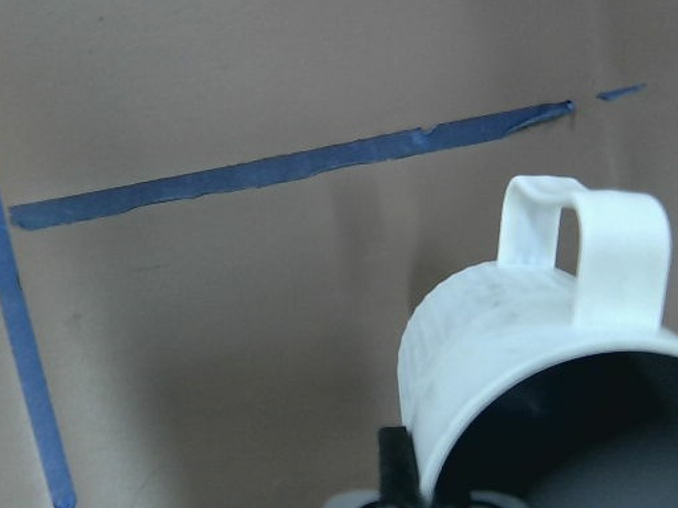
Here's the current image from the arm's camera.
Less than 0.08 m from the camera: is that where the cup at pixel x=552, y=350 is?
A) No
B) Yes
A
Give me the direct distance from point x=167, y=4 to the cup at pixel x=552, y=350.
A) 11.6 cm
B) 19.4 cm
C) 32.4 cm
B
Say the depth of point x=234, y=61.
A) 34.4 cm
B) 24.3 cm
B
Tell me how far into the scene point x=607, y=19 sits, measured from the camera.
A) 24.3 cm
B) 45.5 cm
A
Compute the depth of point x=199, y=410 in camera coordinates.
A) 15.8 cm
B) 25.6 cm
B
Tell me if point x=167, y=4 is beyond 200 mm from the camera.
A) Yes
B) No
A
